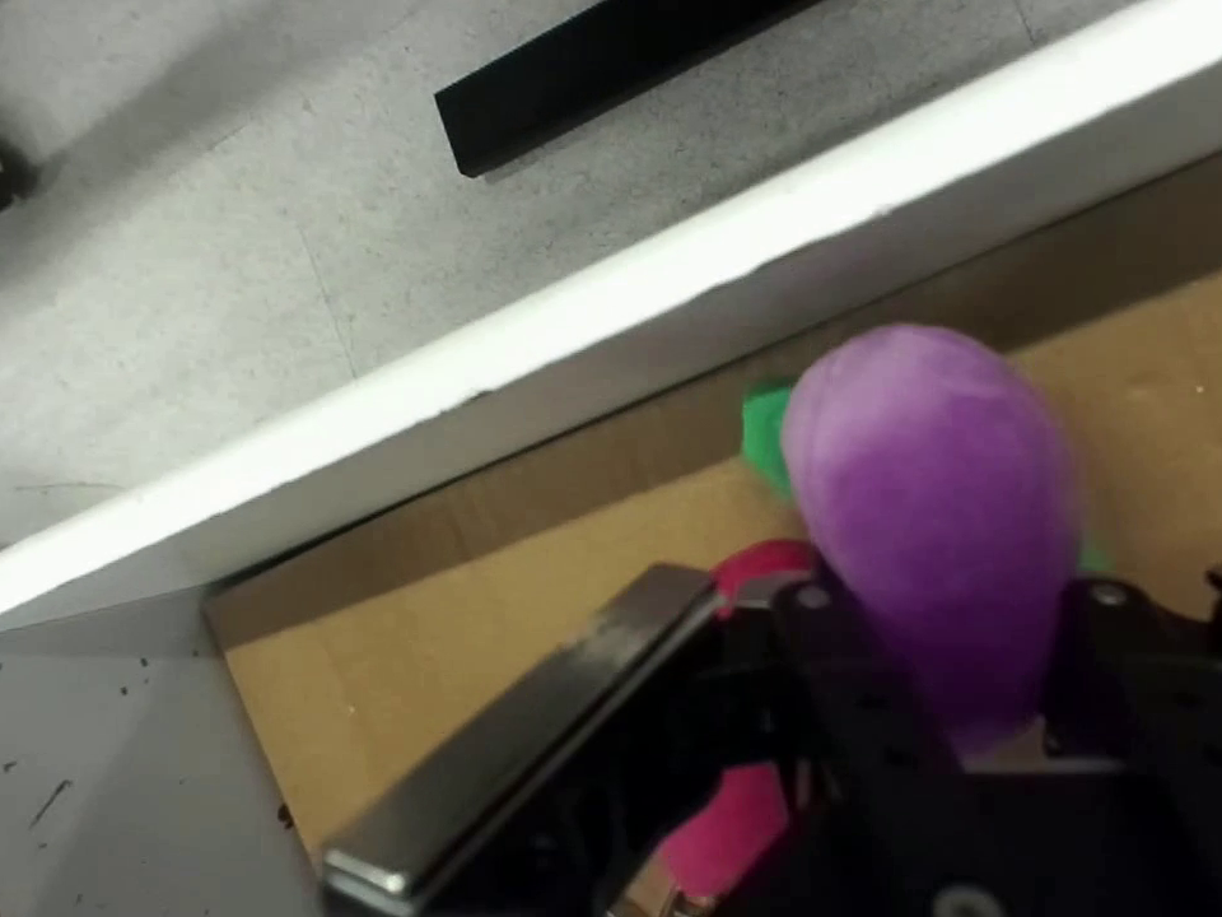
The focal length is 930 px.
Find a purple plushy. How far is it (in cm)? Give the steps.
Position in the image: (922, 437)
Edge pixels: (852, 590), (1063, 443)
Apparent size = √((1063 - 852)² + (590 - 443)²) = 257 px
Physical size ≈ 4.0 cm
Distance from the camera = focal length · physical size / apparent size = 930 · 4.0 / 257 = 14.5 cm
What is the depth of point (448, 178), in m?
0.78
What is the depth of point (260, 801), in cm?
26.0
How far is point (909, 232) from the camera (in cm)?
15.6
